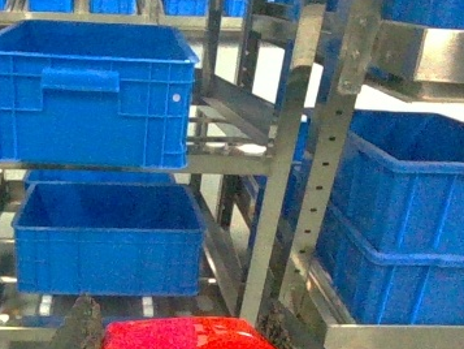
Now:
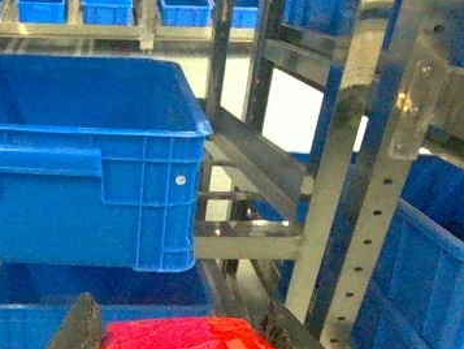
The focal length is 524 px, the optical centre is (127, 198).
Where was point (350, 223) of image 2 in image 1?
[311, 148]
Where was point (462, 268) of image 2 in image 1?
[395, 179]
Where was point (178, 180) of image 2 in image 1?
[174, 97]
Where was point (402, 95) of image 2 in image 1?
[345, 43]
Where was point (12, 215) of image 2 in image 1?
[52, 124]
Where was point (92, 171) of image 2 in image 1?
[112, 88]
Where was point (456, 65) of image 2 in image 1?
[386, 18]
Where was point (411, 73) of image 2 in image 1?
[351, 25]
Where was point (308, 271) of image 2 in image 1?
[278, 186]
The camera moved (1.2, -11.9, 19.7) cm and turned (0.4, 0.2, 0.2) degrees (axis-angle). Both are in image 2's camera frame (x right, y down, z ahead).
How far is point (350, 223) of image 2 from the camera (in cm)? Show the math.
Match in image 1: (311, 148)
Lens distortion: small
Without the rotation = (311, 148) rotated by (-0.4, -0.2, -0.2) degrees = (309, 151)
Disparity in y = 151 − 223 = -72 px
Pixels from centre = 151 − 198 = -47 px
Depth = (focal length × move down − pixels from centre × move ahead) / disparity = (524 × (-11.9) − (-47) × 19.7) / (-72) = (-6235.6 − (-925.9)) / (-72) = -5309.7 / (-72) = 73.7 cm
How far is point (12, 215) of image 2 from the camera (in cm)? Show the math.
Match in image 1: (52, 124)
Lens distortion: small
Without the rotation = (52, 124) rotated by (-0.4, -0.2, -0.2) degrees = (50, 128)
Disparity in y = 128 − 215 = -87 px
Pixels from centre = 128 − 198 = -70 px
Depth = (focal length × move down − pixels from centre × move ahead) / disparity = (524 × (-11.9) − (-70) × 19.7) / (-87) = (-6235.6 − (-1379)) / (-87) = -4856.6 / (-87) = 55.8 cm
